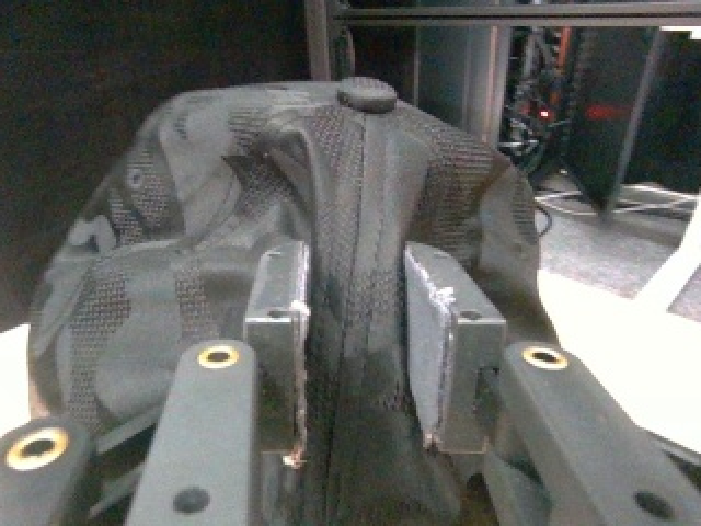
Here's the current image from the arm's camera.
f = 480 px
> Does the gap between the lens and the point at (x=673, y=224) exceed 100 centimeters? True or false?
true
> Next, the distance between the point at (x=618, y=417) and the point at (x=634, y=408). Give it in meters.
0.380 meters
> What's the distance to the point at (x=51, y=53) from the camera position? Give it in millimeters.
1002 millimeters
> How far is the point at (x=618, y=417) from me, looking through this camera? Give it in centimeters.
6.1 centimeters
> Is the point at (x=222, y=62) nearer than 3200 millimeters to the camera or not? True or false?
true
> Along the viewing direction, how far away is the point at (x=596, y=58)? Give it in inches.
68.3 inches
